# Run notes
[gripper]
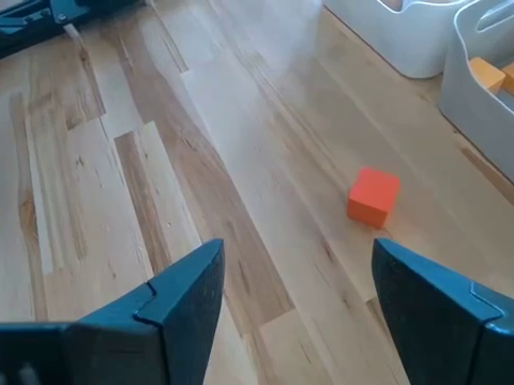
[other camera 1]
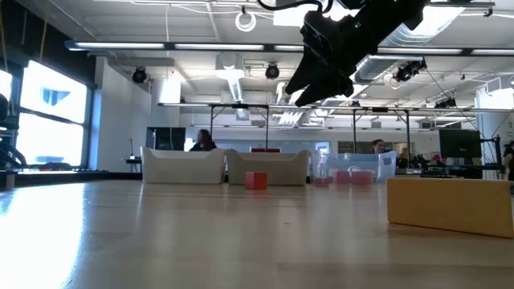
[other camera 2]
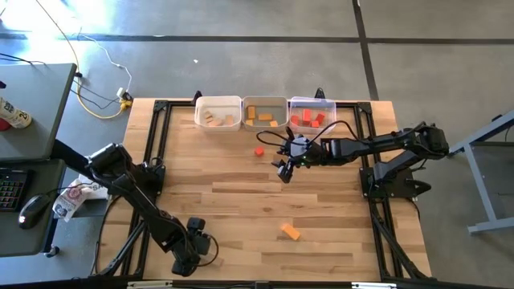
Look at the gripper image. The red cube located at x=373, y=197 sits 150 millimeters from the gripper's fingertips.
